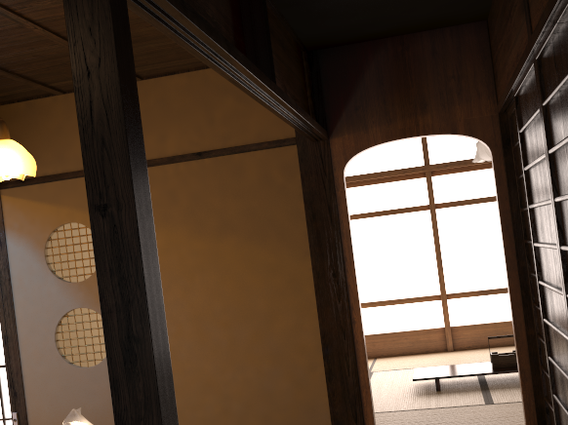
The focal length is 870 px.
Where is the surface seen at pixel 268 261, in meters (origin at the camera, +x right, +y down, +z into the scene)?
(-0.10, 0.32, 5.68)

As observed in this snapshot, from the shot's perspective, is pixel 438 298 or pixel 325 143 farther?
pixel 438 298

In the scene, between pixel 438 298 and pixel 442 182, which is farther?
pixel 442 182

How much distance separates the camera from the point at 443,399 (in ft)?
22.7

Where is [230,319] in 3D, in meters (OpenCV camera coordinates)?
(-0.35, 0.71, 5.72)

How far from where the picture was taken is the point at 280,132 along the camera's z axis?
5.69 m

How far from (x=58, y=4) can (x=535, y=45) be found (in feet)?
7.02

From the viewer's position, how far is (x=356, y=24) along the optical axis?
5145 millimetres

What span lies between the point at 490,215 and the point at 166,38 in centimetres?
969

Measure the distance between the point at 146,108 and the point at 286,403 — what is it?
86.0 inches

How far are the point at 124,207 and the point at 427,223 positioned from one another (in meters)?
12.3

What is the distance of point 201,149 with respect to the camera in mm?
5782

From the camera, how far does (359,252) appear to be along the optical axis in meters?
13.9

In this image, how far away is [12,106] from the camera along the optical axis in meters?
6.03

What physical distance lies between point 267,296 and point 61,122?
1.88 m

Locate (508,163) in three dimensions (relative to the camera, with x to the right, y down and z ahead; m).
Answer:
(1.38, -0.30, 5.44)

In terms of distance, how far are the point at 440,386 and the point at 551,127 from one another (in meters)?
4.41

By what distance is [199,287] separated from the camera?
18.9 ft

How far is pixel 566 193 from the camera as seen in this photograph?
130 inches

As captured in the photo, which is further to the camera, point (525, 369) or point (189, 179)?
point (189, 179)

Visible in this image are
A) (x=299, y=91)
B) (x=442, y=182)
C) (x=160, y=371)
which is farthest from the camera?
(x=442, y=182)

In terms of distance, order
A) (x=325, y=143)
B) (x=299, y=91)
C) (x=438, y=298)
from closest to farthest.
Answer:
1. (x=299, y=91)
2. (x=325, y=143)
3. (x=438, y=298)

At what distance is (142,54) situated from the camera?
5200 mm
